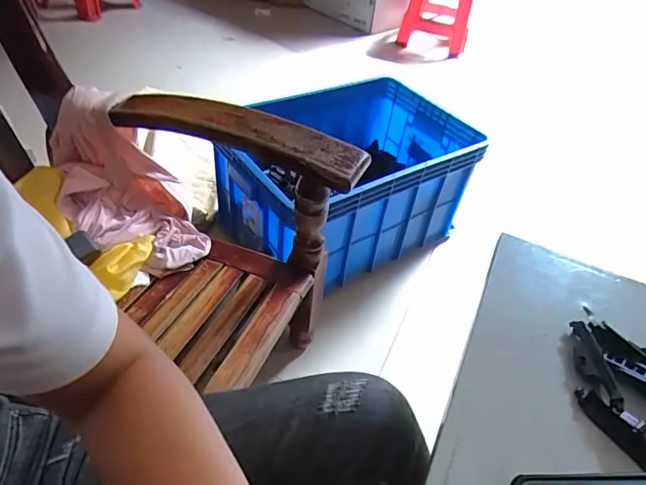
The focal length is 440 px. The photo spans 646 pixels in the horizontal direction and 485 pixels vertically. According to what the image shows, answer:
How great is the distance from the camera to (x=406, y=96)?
50.06 inches

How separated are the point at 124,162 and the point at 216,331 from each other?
0.372 meters

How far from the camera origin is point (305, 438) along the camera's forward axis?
39.1 centimetres

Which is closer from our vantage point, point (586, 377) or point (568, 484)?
point (568, 484)

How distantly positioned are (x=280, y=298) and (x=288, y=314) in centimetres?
2.9

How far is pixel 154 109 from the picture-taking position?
71.1cm

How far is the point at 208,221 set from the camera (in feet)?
4.220

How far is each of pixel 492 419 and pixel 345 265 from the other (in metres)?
0.787

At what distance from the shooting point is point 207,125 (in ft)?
2.157

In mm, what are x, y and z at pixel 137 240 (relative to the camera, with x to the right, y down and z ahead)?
(-318, -4, 761)

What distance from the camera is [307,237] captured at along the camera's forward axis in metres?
0.714

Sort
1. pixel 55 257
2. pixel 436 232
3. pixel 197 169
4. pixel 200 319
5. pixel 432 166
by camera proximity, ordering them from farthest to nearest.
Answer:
pixel 197 169 → pixel 436 232 → pixel 432 166 → pixel 200 319 → pixel 55 257

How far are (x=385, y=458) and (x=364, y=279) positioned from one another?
790 millimetres

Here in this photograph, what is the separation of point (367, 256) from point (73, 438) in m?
0.829

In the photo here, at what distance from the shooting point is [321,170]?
0.610 m

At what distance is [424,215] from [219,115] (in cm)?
64.9

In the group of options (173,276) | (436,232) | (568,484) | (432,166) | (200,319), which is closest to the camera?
(568,484)

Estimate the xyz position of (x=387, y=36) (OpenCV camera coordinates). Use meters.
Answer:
(0.371, -1.196, 2.574)

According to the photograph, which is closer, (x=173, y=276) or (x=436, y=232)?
(x=173, y=276)

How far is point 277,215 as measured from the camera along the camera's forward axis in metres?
0.919

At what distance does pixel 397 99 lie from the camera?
1.276 meters

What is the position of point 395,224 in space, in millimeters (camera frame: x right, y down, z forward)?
(182, -45, 1106)

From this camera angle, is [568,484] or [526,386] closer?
[568,484]
